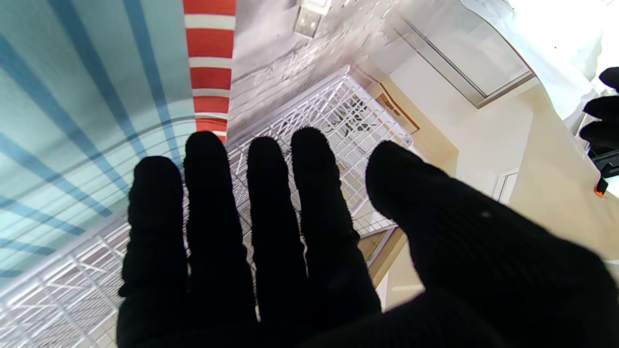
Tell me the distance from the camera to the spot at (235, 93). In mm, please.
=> 175 mm
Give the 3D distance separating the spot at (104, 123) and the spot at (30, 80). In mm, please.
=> 36 mm
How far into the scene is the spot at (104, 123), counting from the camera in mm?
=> 113 mm
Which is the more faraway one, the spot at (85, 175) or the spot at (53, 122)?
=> the spot at (85, 175)
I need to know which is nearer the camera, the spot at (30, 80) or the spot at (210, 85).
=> the spot at (30, 80)
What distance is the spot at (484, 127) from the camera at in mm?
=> 689 mm
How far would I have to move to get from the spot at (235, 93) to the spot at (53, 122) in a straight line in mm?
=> 100 mm
